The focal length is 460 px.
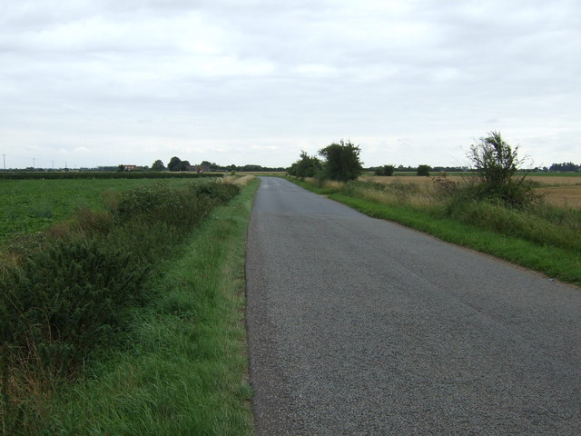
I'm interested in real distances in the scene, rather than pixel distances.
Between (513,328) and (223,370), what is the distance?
354 cm

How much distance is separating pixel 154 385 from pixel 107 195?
58.5 feet

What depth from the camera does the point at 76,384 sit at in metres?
4.10

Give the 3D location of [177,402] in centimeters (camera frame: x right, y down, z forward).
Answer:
(-85, 138, 348)

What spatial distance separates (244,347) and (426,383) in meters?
1.86

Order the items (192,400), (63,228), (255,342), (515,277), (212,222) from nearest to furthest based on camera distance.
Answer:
(192,400) < (255,342) < (515,277) < (63,228) < (212,222)

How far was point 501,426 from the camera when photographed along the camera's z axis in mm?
3383

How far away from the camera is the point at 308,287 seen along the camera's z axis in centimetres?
739

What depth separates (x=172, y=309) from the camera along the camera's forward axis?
19.4ft

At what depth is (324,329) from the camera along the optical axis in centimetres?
542

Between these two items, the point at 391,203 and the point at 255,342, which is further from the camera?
the point at 391,203

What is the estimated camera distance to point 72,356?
4535mm

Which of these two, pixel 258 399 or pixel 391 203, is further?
pixel 391 203

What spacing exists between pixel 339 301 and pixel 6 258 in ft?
17.2

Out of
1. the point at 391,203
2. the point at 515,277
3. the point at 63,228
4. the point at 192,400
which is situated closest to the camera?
the point at 192,400

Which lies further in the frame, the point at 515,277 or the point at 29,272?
the point at 515,277

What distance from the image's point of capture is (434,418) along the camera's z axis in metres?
3.47

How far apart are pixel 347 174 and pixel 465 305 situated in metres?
38.3

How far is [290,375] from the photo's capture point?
419 cm

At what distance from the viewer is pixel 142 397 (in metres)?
3.53

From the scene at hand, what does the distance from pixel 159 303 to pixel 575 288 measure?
6.67 m

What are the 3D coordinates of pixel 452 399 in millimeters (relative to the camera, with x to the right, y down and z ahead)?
(1317, 1472, 3777)

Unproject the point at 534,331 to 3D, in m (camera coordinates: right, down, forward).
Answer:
(2.85, 1.32, 5.44)
